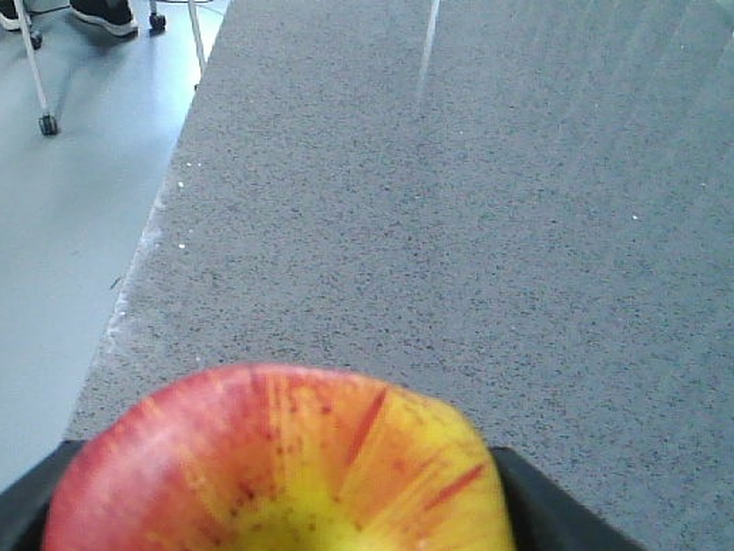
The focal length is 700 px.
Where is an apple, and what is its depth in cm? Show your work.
Location: (286, 527)
Edges: (46, 523), (509, 523)
Apparent span = 509 - 46 = 463 px
Actual span: about 6.0 cm
Distance from the camera = focal length * actual span / apparent span = 700 * 6.0 / 463 = 9.1 cm
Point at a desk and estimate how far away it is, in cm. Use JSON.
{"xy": [478, 215], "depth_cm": 67.3}
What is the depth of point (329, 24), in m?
0.916
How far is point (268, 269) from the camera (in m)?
0.616
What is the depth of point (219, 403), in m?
0.093
